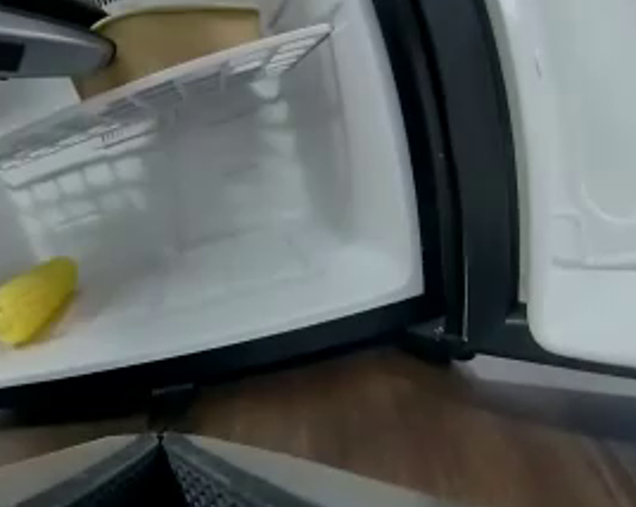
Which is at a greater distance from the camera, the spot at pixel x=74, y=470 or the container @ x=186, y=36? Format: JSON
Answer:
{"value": "container @ x=186, y=36"}
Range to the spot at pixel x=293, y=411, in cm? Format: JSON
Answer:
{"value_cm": 23.2}
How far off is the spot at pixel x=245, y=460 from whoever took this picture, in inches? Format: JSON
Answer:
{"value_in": 3.7}
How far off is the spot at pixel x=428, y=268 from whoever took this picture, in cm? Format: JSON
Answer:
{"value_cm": 24.6}
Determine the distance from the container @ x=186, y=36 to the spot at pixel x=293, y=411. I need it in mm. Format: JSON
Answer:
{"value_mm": 263}
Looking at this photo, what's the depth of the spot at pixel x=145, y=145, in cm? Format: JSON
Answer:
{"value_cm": 36.2}
